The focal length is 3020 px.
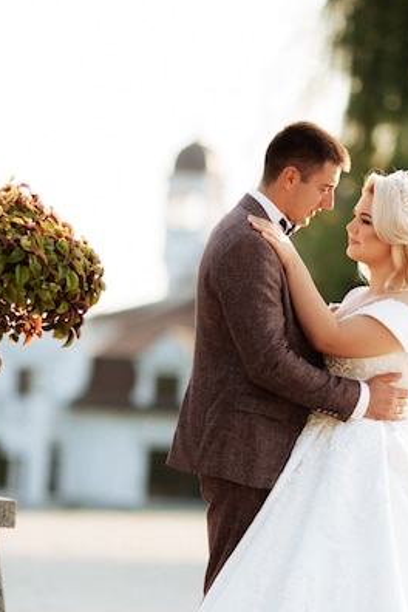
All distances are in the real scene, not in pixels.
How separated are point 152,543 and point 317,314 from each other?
3468 cm

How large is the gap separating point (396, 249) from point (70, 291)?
3.99 ft

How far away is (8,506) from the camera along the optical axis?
8.67 meters

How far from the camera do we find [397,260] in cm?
963

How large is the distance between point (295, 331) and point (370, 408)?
13.4 inches

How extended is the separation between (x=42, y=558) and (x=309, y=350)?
24352 millimetres

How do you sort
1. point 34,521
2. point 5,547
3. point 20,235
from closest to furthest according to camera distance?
point 20,235 < point 5,547 < point 34,521

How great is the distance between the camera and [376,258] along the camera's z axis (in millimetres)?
9739

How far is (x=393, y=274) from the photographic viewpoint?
9.71 m

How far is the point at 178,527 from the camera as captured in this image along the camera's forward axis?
56.8 metres

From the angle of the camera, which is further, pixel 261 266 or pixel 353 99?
pixel 353 99

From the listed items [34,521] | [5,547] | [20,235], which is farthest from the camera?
[34,521]

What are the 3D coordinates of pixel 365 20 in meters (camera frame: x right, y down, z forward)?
(2.00, -3.54, 37.55)

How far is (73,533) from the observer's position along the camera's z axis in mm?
46962

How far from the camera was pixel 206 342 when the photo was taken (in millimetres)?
9410

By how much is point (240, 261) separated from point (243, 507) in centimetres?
82

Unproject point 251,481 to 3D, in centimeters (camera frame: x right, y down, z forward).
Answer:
(14, 54, 925)

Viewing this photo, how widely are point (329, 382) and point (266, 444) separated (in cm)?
30

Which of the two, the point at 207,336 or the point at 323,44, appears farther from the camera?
the point at 323,44

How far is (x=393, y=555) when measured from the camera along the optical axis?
8.93 meters

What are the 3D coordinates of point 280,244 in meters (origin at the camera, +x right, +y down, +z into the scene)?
(0.23, -0.19, 9.22)

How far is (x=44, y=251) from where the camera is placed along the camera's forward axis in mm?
8788
